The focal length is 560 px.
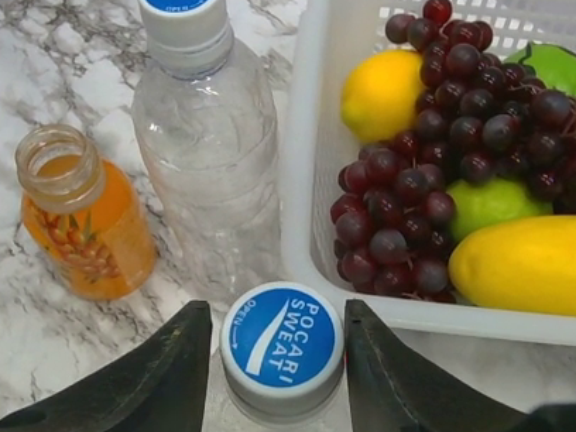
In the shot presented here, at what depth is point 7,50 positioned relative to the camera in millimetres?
476

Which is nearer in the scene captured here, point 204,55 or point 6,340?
point 204,55

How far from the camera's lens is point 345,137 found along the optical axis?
39.3 cm

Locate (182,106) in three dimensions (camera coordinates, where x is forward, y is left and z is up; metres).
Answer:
(0.215, 0.040, 0.042)

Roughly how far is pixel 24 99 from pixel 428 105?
0.313 metres

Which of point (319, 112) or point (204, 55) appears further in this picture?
point (319, 112)

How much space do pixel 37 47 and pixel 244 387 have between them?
44.9cm

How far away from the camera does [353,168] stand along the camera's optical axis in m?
0.345

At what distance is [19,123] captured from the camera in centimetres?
43.4

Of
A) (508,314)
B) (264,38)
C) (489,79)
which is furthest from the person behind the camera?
(264,38)

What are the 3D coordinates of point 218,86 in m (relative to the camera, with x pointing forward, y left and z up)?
(0.214, 0.026, 0.049)

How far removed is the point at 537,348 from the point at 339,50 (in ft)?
0.777

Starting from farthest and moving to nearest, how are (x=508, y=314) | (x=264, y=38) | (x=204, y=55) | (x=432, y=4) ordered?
(x=264, y=38)
(x=432, y=4)
(x=508, y=314)
(x=204, y=55)

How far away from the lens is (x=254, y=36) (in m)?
0.495

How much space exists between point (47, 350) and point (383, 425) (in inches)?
12.06

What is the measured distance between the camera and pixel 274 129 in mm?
250

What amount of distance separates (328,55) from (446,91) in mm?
76

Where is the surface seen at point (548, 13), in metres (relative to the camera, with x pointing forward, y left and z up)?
(0.390, -0.183, 0.142)

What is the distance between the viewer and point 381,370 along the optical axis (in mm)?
94

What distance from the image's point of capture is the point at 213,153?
22.9cm

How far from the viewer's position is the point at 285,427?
0.129 meters

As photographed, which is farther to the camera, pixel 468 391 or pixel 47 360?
pixel 47 360

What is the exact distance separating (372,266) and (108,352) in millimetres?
170
